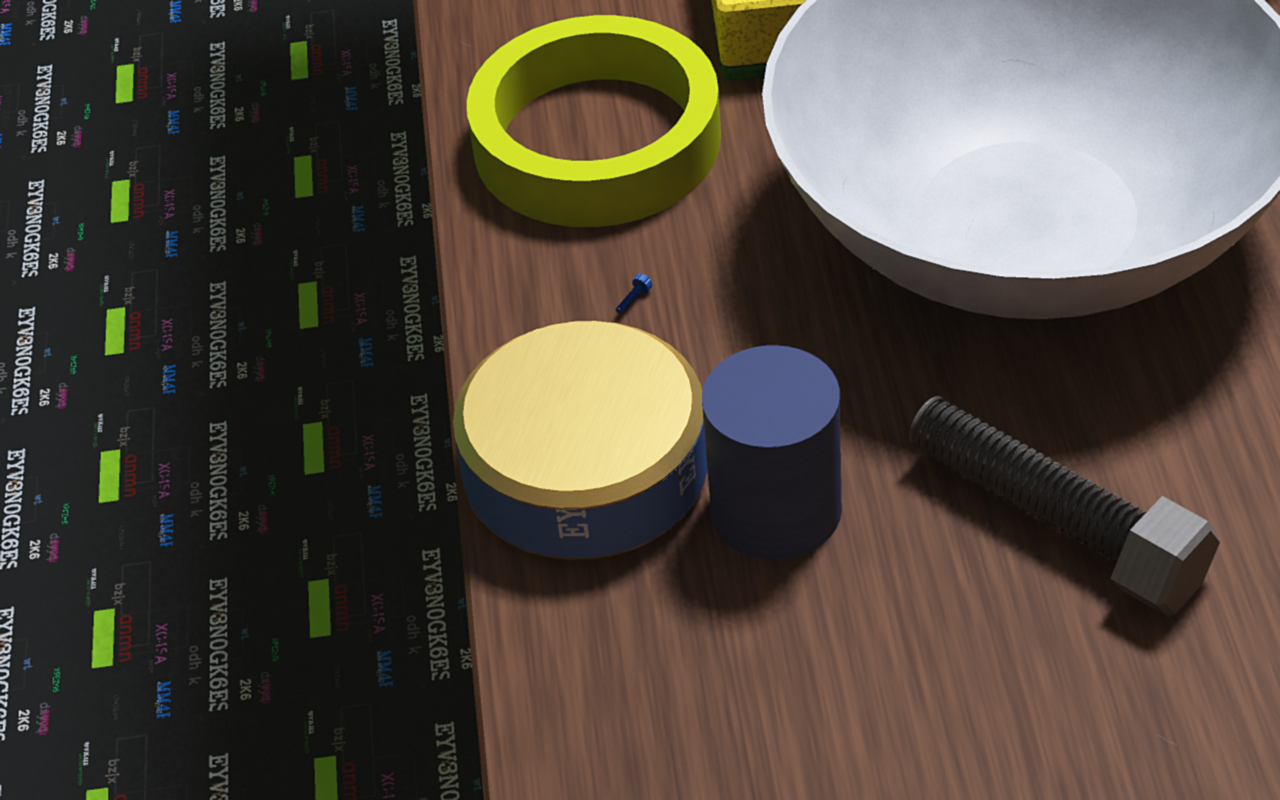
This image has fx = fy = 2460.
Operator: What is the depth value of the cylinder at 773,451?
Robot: 78.0 cm
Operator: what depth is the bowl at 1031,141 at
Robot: 94.4 cm
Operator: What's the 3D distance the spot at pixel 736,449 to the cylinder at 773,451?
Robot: 1.2 cm
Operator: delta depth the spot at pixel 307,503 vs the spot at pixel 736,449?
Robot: 102.0 cm
